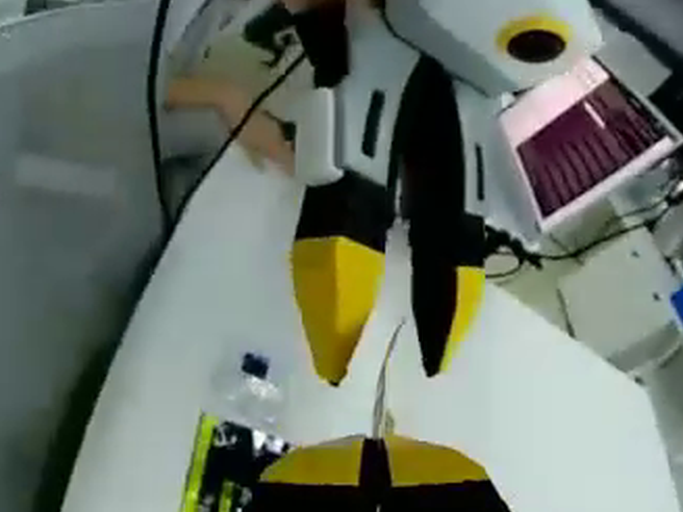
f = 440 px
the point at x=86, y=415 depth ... 0.270 metres
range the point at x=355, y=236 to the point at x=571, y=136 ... 0.567 metres
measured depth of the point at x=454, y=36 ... 0.143 metres
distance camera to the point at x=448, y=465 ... 0.089 metres
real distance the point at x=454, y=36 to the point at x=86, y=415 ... 0.328 metres
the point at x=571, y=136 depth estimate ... 0.573 metres
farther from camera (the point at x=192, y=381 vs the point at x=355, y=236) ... the point at x=192, y=381
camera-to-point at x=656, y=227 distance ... 3.664 metres
